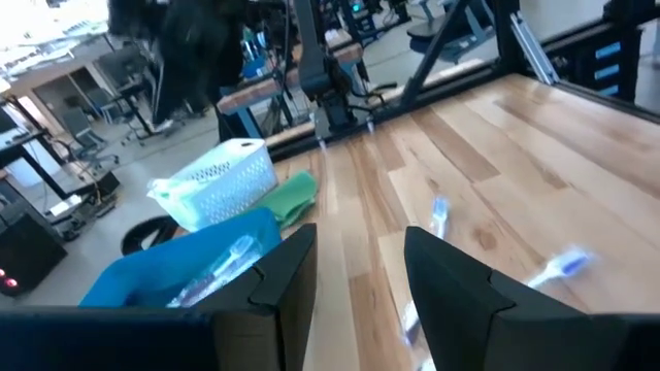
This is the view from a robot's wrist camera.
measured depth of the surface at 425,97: 69.0cm.
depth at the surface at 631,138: 39.1cm.
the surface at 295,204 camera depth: 53.3cm.
